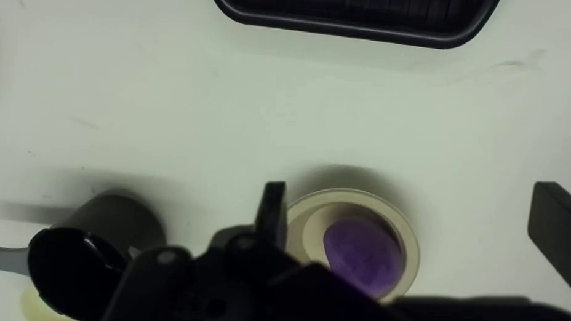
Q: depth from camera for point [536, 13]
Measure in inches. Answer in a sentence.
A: In camera coordinates, point [536, 13] has a depth of 15.0 in.
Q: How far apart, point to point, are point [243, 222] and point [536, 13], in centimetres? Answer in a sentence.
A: Point [536, 13] lies at a distance from point [243, 222] of about 36.0 cm.
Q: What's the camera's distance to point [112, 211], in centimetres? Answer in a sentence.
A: The range from the camera to point [112, 211] is 48.0 cm.
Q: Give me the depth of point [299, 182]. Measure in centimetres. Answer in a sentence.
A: From the viewpoint of this photo, point [299, 182] is 48.3 cm away.
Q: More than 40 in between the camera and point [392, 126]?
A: no
